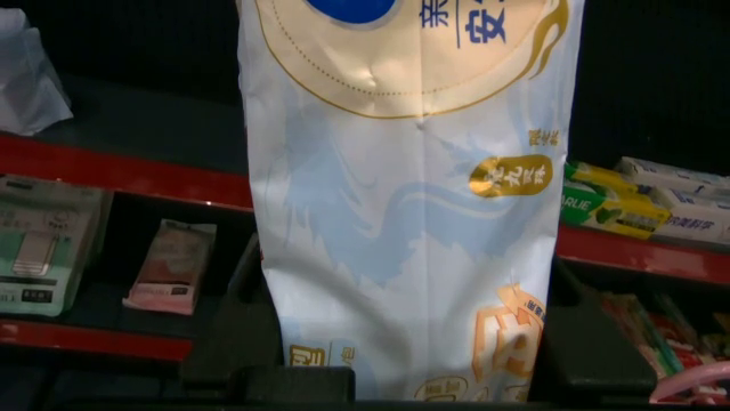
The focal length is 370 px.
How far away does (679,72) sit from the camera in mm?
624

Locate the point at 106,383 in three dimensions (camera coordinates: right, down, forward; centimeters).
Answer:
(-59.9, 40.8, 88.1)

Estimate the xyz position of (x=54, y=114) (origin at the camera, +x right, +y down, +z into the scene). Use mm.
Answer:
(-339, -104, 412)

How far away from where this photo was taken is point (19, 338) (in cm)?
62.9

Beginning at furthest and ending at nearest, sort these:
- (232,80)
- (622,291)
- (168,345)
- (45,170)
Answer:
1. (622,291)
2. (168,345)
3. (232,80)
4. (45,170)

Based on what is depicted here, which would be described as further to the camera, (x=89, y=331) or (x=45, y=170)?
(x=89, y=331)

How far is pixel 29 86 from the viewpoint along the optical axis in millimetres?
378

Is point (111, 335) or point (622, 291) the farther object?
point (622, 291)

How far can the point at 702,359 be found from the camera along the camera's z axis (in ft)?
2.676

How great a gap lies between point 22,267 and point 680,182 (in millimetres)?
1028

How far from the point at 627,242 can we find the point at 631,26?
358 millimetres

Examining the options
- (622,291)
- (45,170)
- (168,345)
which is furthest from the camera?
(622,291)

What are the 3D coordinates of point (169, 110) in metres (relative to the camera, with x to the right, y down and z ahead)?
(-0.245, -0.125, 0.476)

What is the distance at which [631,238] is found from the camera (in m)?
0.465

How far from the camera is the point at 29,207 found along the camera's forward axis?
0.675m

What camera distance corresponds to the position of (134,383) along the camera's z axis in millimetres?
899

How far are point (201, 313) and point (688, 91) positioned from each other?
95.3 cm

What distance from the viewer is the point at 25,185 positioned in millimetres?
680

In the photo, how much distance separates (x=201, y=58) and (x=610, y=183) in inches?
21.82

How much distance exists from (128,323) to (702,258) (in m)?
0.882

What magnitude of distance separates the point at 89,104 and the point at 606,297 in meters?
1.053

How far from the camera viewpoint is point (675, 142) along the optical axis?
68.3 cm

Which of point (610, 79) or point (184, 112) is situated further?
point (610, 79)
